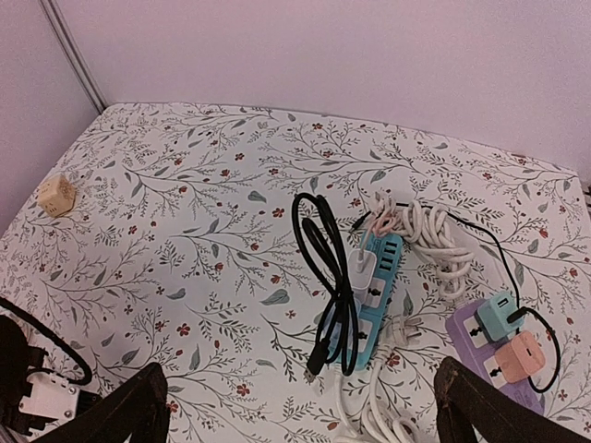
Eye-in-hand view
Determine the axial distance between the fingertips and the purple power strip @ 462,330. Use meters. About 0.142 meters
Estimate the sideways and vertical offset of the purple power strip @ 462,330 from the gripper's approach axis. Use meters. Right 0.169 meters / down 0.134 meters
